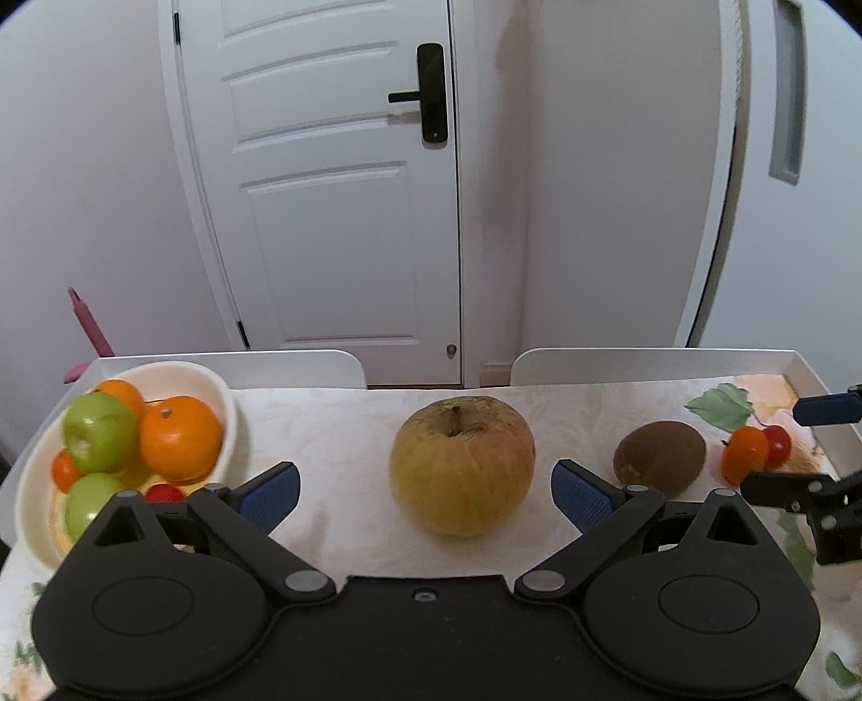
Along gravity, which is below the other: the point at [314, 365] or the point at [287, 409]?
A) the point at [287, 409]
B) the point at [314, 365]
A
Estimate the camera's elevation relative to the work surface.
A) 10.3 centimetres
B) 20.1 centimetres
B
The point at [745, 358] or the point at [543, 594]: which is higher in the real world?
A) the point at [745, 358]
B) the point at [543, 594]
B
